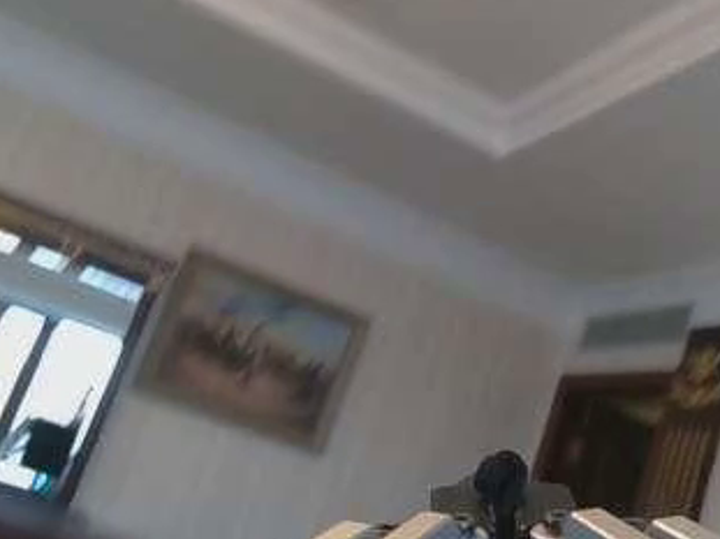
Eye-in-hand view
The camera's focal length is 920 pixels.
> Please report the distance between the lens and the spot at (589, 244). (Unit: meters) Answer in a sentence.
From where the picture was taken, the spot at (589, 244) is about 3.48m away.
> How far is the spot at (397, 28) from me, looking through this camera, in meters? Answer in a sentence.
The distance between the lens and the spot at (397, 28) is 2.69m.
> Depth of the spot at (184, 389) from the viewer, in meters? Answer in a sentence.
The z-distance from the camera to the spot at (184, 389) is 3.48m.
> I want to know how far the spot at (137, 58) is from the camera. (Unit: meters) Answer in a sentence.
The distance from the camera to the spot at (137, 58) is 3.27m.
> What's the distance from my viewpoint to the spot at (304, 410), in meters? Answer in a sentence.
From the lens, the spot at (304, 410) is about 3.62m away.
